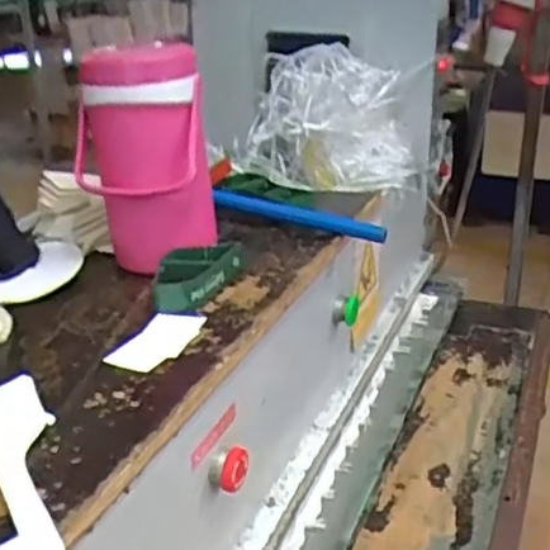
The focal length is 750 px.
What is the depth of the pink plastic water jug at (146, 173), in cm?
81.7
